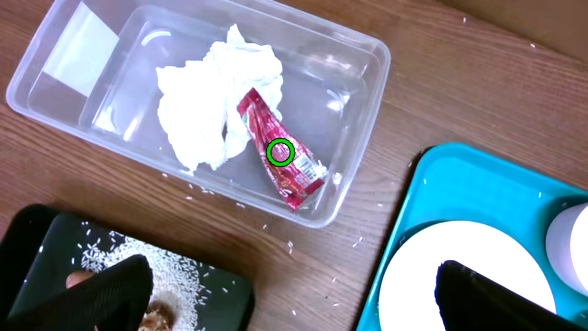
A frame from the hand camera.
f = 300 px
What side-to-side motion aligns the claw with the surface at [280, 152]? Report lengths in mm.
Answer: left by 16 mm
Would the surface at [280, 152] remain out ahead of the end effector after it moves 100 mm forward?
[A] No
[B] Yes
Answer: [B]
